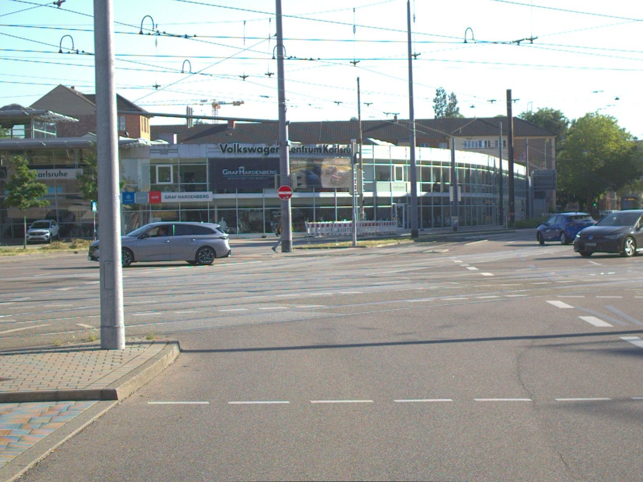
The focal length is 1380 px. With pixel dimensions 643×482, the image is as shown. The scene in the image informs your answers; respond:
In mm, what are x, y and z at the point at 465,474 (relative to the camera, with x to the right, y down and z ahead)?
(880, 1420, 8421)

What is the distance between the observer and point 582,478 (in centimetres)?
831

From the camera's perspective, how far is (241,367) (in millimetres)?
14346

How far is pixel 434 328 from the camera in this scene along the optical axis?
18915mm

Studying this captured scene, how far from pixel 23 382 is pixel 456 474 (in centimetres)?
504

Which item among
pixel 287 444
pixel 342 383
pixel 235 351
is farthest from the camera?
pixel 235 351

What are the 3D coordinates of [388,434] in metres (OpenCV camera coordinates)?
(0.49, 1.40, 10.00)

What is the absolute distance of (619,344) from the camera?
1708 cm

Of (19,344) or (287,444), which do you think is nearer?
(287,444)

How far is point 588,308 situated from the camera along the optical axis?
22.1m

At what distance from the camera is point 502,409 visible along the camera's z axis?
11.4 m

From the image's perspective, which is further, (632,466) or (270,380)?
(270,380)

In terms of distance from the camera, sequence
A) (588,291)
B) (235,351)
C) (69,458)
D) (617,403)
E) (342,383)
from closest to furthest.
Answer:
(69,458) → (617,403) → (342,383) → (235,351) → (588,291)

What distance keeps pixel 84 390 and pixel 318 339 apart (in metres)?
6.24

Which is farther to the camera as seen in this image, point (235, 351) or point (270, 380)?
point (235, 351)

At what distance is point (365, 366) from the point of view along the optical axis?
14699mm

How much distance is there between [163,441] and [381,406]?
2528 mm

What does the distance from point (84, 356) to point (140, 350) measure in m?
0.75

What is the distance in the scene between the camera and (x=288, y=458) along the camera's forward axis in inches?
351

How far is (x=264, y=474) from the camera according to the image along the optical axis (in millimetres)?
8437

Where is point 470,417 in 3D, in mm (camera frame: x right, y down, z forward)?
(1187, 1394, 10945)

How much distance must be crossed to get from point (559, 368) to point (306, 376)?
280cm

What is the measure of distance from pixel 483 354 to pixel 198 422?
19.8ft
